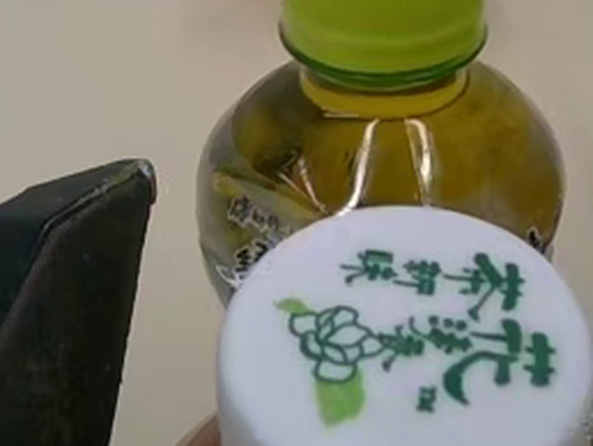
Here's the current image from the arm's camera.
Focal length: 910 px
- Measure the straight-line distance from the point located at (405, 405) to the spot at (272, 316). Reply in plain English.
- ~1.2 cm
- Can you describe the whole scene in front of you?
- A clear, rounded bottle holding yellowish-brown liquid and topped with a bright green cap stands against a plain beige background. In front of it, at the lower right, is a round white top printed with green Chinese characters and a flower drawing. A dark, angular gripper finger reaches in from the left edge.
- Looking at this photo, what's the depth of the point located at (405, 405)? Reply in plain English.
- It's about 6.4 cm away.
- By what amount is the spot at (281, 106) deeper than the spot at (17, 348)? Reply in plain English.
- That's about 7.2 cm.
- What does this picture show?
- It shows a close view of a bottle of amber-coloured liquid with a green cap, with a round white lid printed with green characters and a flower in front of it.
